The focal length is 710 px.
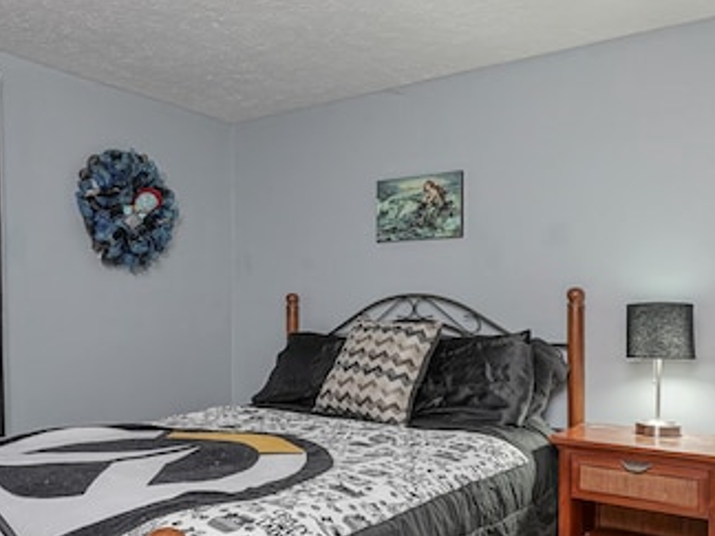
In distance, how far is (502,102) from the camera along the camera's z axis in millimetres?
3526

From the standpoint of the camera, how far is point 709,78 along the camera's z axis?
301 cm

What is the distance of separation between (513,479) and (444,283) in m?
1.34

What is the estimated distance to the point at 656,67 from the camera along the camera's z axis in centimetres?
313

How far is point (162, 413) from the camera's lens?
13.0 ft

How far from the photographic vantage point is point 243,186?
4465 millimetres

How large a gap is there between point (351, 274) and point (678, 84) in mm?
1834

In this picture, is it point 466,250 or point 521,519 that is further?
point 466,250

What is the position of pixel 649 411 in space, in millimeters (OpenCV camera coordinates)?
(1231, 612, 3024)

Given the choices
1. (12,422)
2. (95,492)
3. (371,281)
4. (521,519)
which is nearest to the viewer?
(95,492)

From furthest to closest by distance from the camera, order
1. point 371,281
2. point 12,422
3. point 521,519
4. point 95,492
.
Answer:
point 371,281 > point 12,422 > point 521,519 > point 95,492

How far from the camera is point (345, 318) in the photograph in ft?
13.1

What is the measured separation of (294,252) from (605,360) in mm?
1880

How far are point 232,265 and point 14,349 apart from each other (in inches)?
59.7

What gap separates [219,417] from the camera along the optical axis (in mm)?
3126

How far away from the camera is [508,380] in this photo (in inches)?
119

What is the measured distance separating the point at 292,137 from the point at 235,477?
2.71 m

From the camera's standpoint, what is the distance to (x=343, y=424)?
2.95 meters

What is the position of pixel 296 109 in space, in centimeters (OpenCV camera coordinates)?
(-37, -93, 424)

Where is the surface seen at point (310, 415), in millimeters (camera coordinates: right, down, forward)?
(-220, 675, 3178)

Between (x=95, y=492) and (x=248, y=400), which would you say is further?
(x=248, y=400)

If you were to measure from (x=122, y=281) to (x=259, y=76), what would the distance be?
4.28 feet

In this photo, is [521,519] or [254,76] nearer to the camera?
[521,519]
